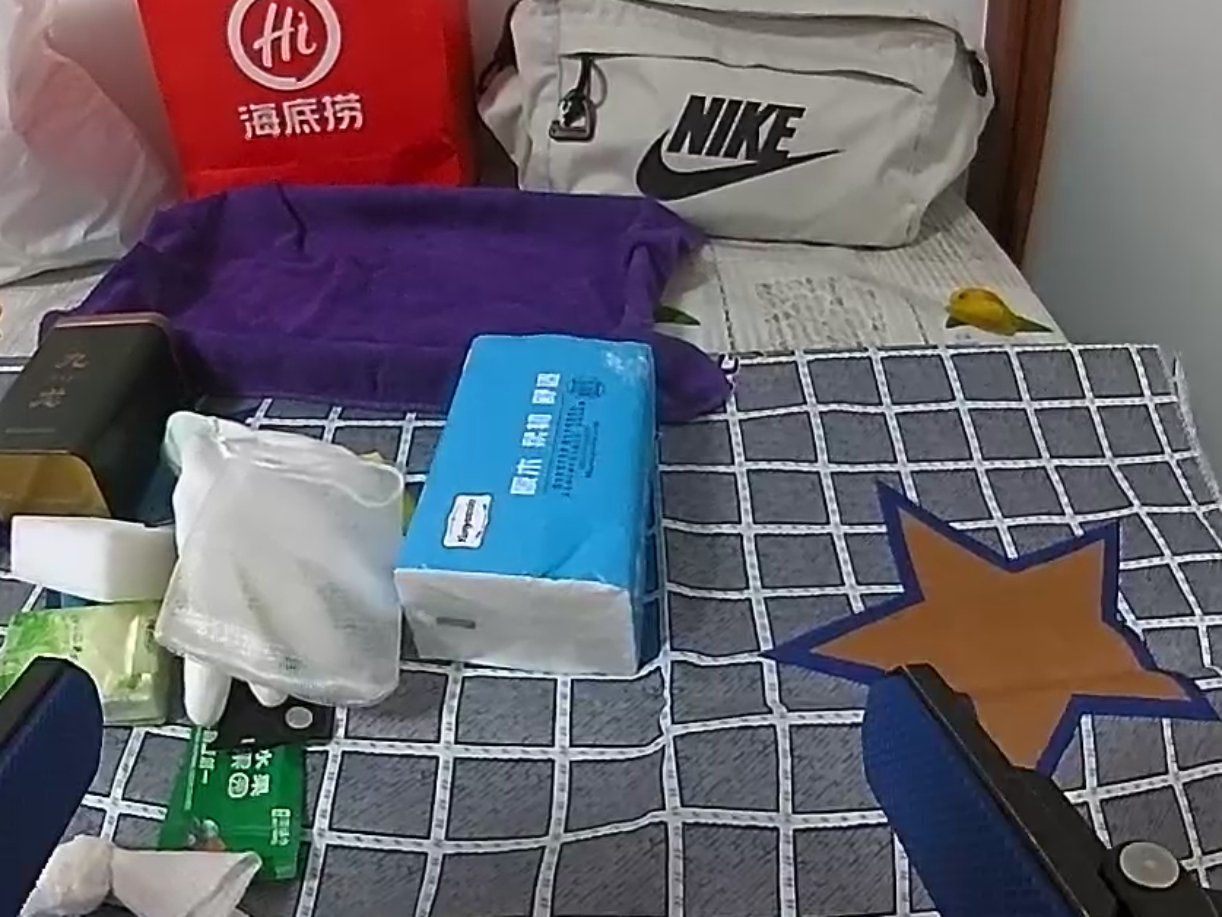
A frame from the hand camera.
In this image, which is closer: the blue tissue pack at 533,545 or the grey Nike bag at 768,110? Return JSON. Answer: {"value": "blue tissue pack"}
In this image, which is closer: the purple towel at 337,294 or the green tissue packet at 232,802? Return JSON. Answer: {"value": "green tissue packet"}
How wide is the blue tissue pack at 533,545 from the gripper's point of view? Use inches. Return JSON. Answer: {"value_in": 3.6}
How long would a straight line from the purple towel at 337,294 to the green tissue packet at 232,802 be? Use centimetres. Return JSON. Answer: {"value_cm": 35.8}
